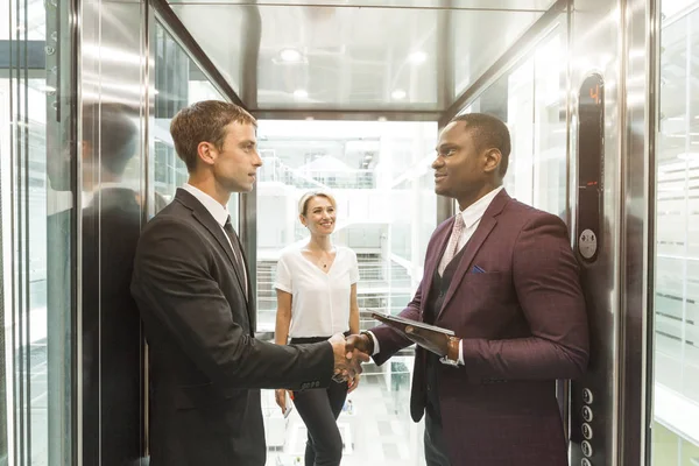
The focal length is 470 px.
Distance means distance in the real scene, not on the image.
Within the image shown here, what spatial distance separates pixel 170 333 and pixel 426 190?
7.52 feet

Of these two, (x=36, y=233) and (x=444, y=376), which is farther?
(x=444, y=376)

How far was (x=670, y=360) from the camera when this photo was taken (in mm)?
1189

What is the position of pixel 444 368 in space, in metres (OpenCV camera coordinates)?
(0.29, 0.42, 1.43)

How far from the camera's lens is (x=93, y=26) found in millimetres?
1209

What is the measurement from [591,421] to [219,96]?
2335 mm

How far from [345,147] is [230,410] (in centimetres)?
220

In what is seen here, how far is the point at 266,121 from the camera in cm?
316

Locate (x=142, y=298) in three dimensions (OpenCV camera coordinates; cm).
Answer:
(-56, 18, 127)

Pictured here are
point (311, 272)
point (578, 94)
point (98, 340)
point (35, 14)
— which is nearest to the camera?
point (35, 14)

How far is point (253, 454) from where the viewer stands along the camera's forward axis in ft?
4.57

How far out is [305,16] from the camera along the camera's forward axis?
1793 millimetres

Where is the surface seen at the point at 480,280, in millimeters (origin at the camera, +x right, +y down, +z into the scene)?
(384, 138, 1368)

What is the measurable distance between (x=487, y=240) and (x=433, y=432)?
67cm

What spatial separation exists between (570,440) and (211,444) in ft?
3.72

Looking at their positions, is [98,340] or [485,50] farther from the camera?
[485,50]

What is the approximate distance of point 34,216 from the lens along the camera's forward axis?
1.04 metres

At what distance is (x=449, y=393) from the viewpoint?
141 centimetres

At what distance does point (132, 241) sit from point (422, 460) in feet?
8.73

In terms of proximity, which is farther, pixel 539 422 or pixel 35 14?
pixel 539 422

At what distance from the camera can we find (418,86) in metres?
2.64

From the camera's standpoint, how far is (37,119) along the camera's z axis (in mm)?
1045

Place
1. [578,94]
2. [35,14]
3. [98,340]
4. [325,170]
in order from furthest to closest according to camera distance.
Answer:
1. [325,170]
2. [578,94]
3. [98,340]
4. [35,14]
